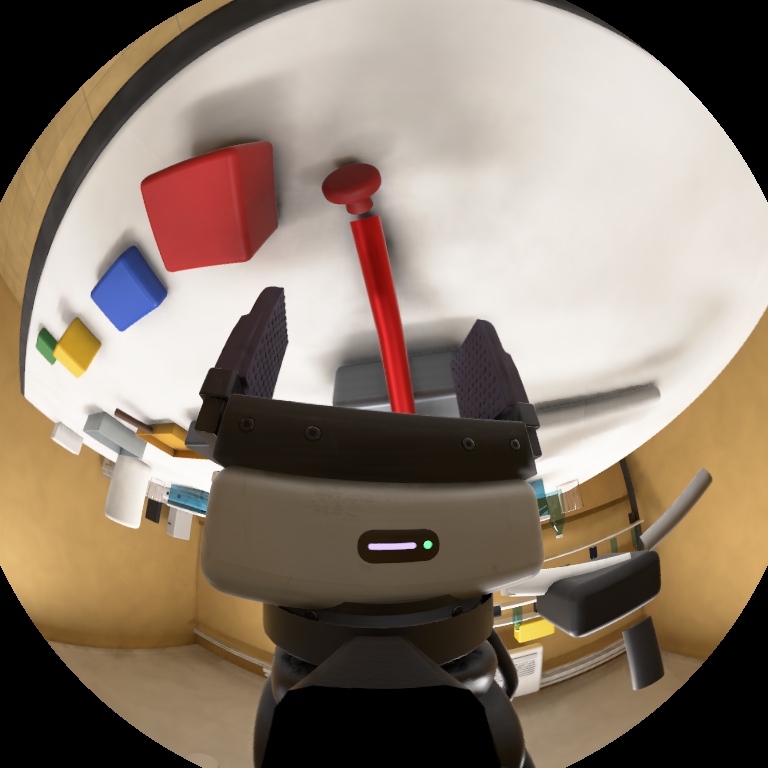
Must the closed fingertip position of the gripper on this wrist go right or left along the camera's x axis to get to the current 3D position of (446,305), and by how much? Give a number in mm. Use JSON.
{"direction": "right", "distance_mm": 51}

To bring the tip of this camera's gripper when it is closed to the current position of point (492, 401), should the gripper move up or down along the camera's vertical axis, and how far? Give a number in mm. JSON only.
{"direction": "down", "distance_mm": 36}

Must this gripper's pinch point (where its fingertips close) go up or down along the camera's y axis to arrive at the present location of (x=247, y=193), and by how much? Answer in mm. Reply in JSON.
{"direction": "up", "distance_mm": 57}

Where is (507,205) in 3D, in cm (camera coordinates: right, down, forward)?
(7.7, -11.1, 11.9)

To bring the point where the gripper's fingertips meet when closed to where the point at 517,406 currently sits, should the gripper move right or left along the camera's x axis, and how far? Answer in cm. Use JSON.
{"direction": "right", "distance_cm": 5.5}

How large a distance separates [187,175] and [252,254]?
5.4 centimetres

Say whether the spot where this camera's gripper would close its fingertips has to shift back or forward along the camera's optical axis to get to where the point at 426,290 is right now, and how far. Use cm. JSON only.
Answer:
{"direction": "forward", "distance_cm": 4.9}

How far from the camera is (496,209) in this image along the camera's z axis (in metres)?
0.122

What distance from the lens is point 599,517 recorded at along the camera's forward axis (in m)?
2.059

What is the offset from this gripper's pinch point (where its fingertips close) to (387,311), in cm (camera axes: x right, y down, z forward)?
(0.5, -1.6, 2.4)

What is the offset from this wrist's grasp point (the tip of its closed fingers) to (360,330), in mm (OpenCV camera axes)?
(-17, -16, 81)

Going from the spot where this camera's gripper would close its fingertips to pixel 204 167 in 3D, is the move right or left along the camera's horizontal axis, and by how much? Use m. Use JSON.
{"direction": "left", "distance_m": 0.071}

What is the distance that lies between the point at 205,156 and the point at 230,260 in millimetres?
55

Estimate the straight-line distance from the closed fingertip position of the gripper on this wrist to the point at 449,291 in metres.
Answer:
0.082

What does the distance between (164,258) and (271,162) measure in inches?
3.04

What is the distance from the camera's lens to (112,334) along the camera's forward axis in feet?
0.592

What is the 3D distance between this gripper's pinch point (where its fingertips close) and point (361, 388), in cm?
9.8

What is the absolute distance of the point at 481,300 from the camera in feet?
0.600

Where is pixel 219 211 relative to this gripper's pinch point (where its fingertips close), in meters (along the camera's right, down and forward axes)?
(-0.070, -0.048, -0.050)

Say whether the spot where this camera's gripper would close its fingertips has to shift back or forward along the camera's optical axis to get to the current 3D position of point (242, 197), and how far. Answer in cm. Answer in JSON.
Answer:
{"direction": "back", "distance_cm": 5.0}
